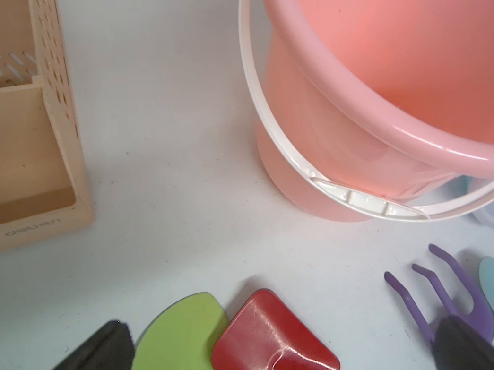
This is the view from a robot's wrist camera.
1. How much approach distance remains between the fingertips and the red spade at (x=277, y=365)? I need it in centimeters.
8.3 cm more.
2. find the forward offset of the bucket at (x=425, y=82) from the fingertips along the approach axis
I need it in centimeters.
About 24.7 cm along the axis.
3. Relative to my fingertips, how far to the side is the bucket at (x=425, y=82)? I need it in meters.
0.138 m to the right, approximately.
